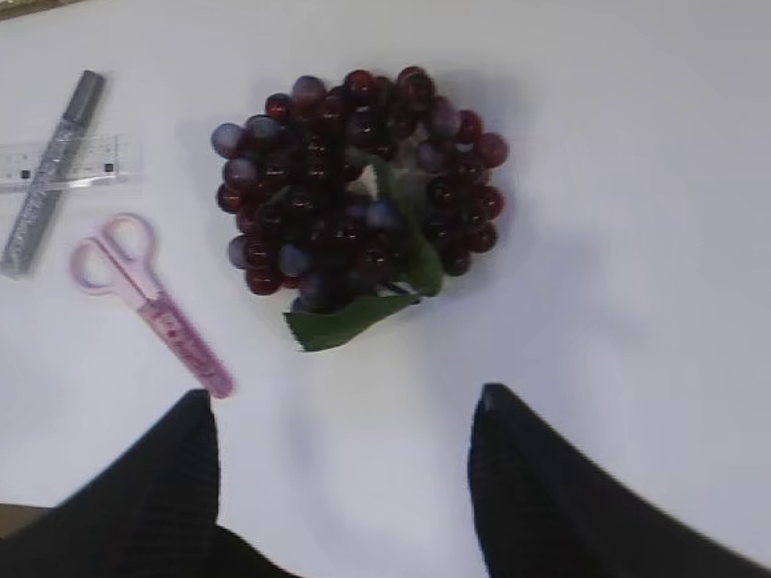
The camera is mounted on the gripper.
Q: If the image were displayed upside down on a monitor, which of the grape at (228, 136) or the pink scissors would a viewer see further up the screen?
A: the pink scissors
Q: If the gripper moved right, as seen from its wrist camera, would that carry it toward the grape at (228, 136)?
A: no
